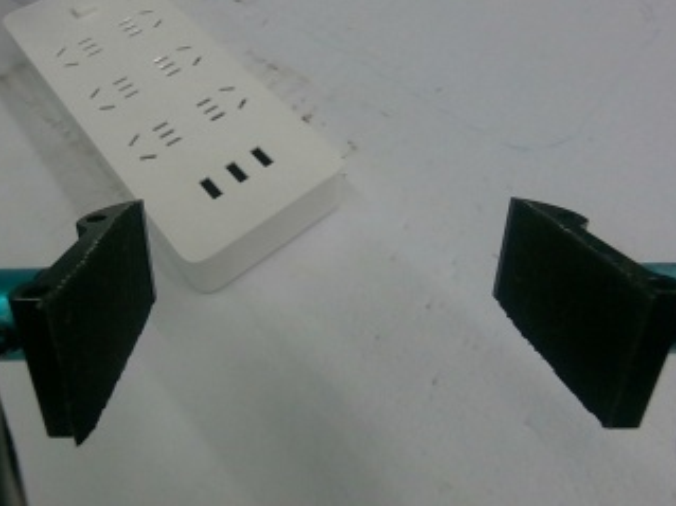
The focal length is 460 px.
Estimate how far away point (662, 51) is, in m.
0.283
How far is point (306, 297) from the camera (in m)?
0.208
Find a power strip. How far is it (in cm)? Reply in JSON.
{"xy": [210, 151], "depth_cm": 21.4}
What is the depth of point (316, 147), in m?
0.213
